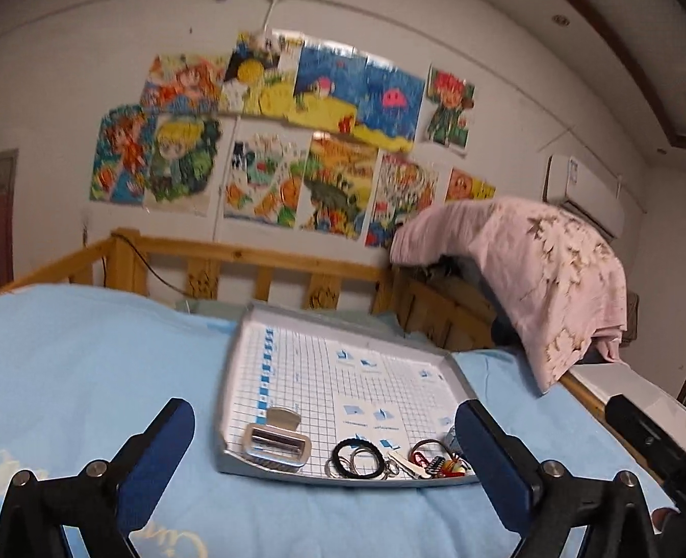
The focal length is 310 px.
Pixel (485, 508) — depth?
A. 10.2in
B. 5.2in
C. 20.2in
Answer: A
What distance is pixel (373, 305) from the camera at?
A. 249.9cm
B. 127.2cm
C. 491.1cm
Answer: B
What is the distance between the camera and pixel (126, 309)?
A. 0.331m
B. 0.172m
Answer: A
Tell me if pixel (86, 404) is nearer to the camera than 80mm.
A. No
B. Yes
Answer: A
